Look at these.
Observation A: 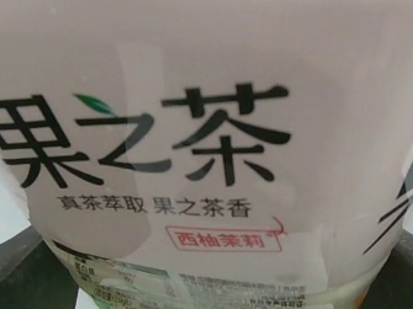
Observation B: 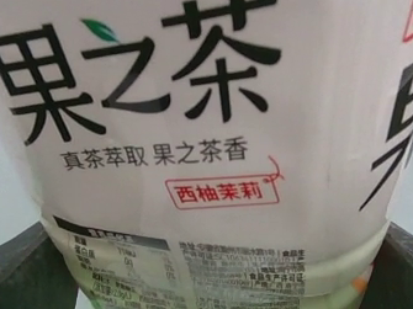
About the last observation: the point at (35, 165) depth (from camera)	81 millimetres.
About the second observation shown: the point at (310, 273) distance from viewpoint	92 millimetres.
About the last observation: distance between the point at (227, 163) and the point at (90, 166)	22 millimetres.
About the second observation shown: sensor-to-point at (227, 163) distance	73 millimetres.
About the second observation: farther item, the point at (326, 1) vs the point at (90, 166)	The point at (90, 166).
